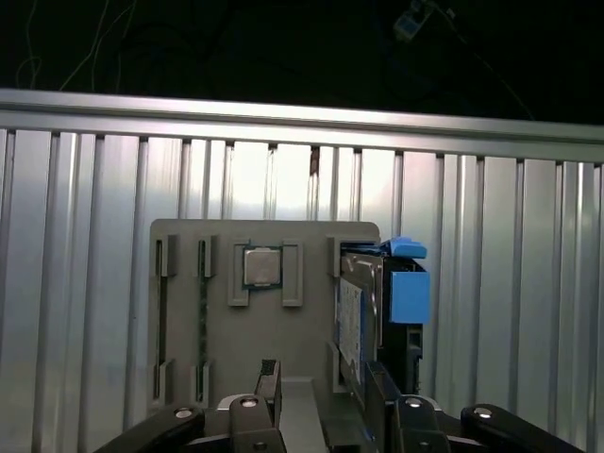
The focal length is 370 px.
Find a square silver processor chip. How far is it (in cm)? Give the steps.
Location: (260, 260)
Endpoints: (262, 247), (262, 286)
Apparent size = 286 − 247 = 39 px
Actual size ≈ 3.4 cm
Depth = focal length × actual size ÷ apparent size = 370 × 3.4 ÷ 39 = 32.3 cm
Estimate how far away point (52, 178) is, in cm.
34.0
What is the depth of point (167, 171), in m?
0.345
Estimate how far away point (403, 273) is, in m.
0.188
